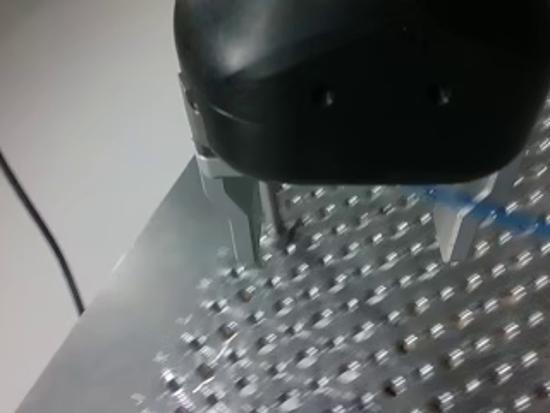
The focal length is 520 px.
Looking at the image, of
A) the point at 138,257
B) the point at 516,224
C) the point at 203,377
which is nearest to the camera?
the point at 203,377

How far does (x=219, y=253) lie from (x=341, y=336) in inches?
3.11

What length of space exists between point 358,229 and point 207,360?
10.0cm

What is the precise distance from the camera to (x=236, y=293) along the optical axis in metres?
0.260

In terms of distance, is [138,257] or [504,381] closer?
[504,381]

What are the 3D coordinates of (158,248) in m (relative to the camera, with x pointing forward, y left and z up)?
(0.283, 0.062, -0.023)

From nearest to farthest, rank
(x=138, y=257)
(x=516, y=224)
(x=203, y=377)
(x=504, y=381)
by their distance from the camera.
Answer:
(x=504, y=381)
(x=203, y=377)
(x=516, y=224)
(x=138, y=257)

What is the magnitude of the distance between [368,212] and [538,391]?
0.383 ft

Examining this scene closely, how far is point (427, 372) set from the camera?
22.2 centimetres

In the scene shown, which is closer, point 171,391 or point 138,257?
point 171,391

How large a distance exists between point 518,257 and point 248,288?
134 millimetres

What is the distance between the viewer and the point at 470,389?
0.214 meters

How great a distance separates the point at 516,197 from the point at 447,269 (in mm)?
61

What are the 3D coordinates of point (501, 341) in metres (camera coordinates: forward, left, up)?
(0.225, -0.100, -0.060)

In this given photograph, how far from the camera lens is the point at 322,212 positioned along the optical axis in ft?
0.925

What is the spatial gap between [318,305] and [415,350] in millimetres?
49

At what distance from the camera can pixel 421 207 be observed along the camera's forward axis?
0.275m

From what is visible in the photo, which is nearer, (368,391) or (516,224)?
(368,391)

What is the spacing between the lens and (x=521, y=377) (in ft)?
0.703

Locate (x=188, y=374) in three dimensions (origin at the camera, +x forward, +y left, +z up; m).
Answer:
(0.237, 0.039, -0.076)

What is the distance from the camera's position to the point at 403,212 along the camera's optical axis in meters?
0.275

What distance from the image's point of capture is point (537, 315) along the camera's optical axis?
230mm

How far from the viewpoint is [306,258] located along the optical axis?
26.6 centimetres
